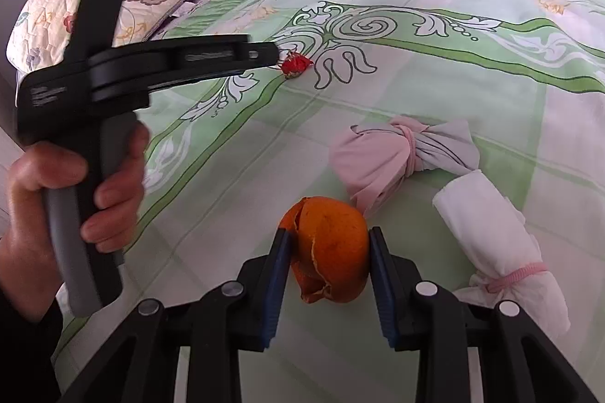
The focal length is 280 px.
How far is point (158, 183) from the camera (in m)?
0.228
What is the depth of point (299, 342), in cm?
12.2
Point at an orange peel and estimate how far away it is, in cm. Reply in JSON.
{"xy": [331, 256], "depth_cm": 10.5}
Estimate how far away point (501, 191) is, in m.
0.137
